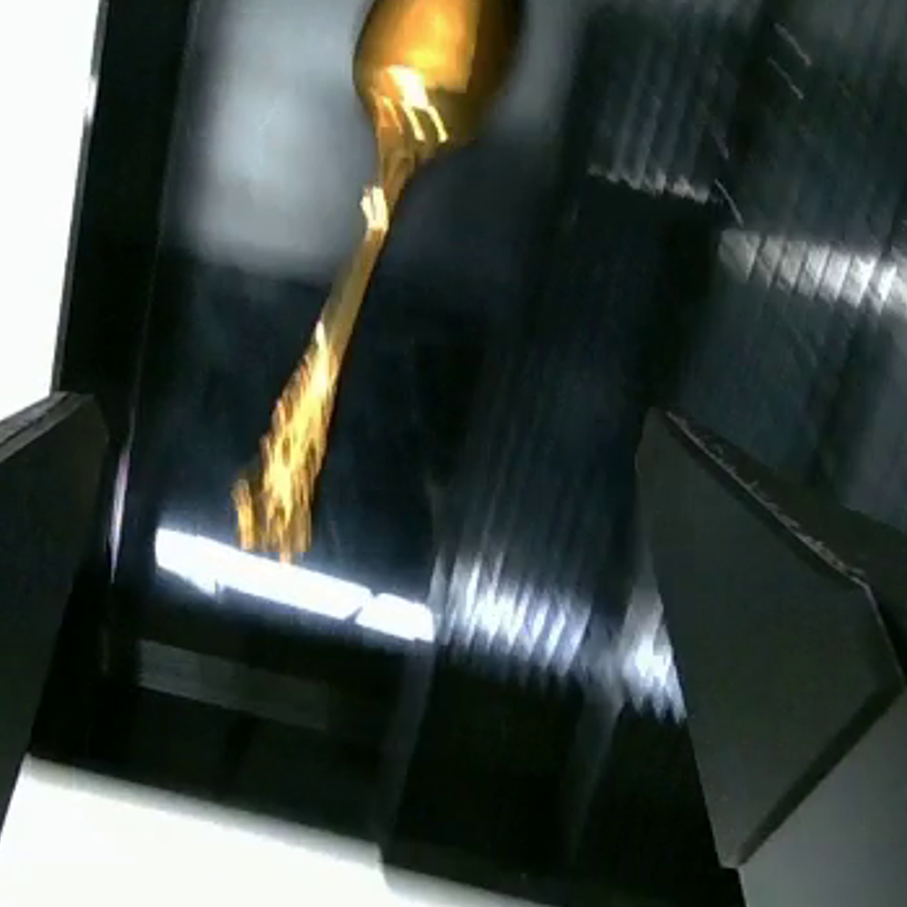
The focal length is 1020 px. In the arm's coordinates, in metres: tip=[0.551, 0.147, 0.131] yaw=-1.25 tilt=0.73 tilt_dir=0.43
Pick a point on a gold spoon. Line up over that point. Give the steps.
Gold spoon: at (441, 29)
Where the gripper would land: (419, 318)
Gap right in the picture: about 0.005 m
Gap up in the picture: about 0.066 m
Picture right, in the arm's axes = (cos(yaw), sin(yaw)) = (cos(-1.25), sin(-1.25)) = (0.315, -0.949)
Picture up, in the arm's axes = (-sin(yaw), cos(yaw)) = (0.949, 0.315)
Move = gap right * picture right + gap up * picture up = 0.005 * (0.315, -0.949) + 0.066 * (0.949, 0.315) = (0.064, 0.016) m
Target = tip + move = (0.551, 0.147) + (0.064, 0.016) = (0.615, 0.163) m
Length of the move = sqrt(0.064^2 + 0.016^2) = 0.066 m
Lined up to begin with (within 0.02 m)? 0.066 >= 0.02, so no
